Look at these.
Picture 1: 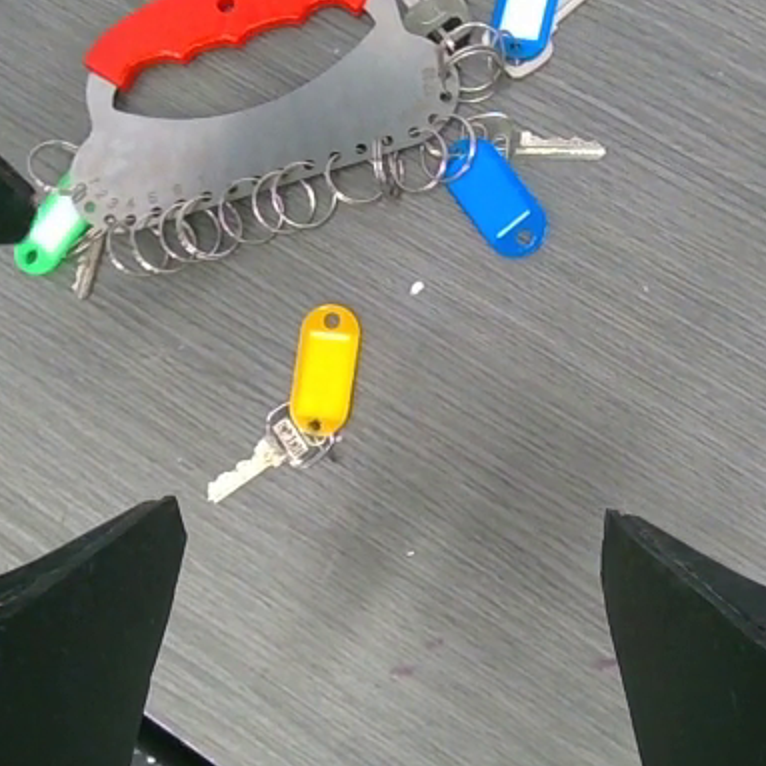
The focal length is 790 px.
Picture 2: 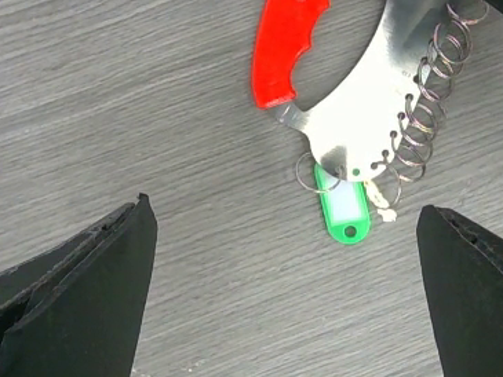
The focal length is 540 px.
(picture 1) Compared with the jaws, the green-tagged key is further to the left in the image.
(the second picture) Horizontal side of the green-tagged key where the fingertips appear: left
